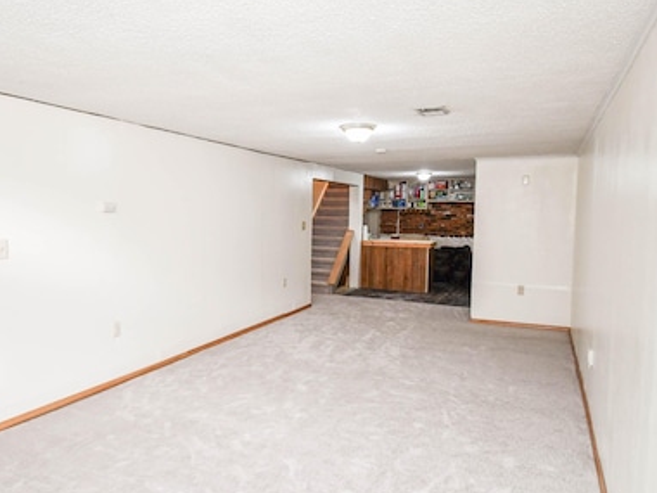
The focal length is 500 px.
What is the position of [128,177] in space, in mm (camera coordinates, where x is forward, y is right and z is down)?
(4081, -1693, -586)

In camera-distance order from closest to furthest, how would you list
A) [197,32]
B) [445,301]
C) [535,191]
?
[197,32], [535,191], [445,301]

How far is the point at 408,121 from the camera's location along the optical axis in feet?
13.1

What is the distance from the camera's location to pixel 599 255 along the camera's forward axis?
356 centimetres

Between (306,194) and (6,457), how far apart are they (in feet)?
17.2

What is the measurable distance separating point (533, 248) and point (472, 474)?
14.1ft

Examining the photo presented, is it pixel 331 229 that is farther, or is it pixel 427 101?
pixel 331 229

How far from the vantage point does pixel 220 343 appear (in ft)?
17.7

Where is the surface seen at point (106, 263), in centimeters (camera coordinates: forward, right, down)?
(390, -180, 14)

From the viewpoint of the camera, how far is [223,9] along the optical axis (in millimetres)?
1783

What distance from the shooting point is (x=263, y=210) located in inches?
243

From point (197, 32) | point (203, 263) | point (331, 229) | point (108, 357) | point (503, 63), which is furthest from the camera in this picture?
point (331, 229)

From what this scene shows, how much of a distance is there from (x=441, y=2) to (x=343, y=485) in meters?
2.34

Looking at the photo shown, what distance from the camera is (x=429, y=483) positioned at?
2810 millimetres

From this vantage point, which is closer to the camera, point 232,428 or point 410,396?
point 232,428

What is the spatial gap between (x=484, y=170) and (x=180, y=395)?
4905 millimetres

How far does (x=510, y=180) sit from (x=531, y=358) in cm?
248

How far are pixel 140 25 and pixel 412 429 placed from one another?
2.91 meters

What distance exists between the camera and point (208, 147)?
199 inches

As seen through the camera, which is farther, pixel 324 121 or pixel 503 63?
pixel 324 121

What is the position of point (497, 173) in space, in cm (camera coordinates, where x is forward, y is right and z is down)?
(682, 215, -95)

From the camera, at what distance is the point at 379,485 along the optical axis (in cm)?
276

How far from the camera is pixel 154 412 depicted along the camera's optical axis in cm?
351
